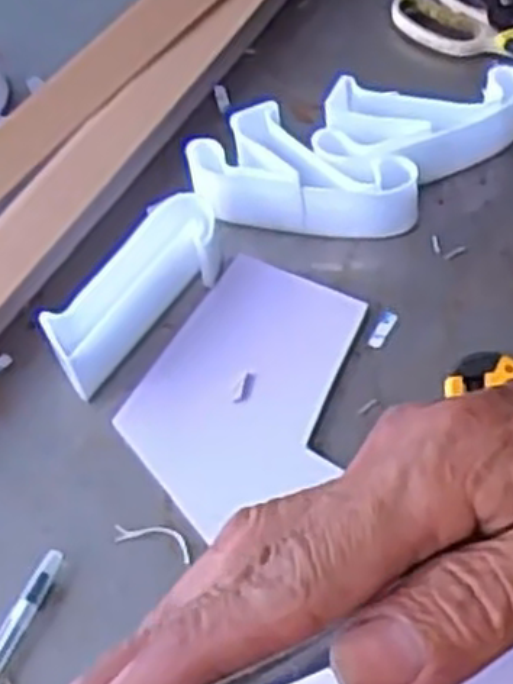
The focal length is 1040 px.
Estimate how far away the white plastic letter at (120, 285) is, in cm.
59.6
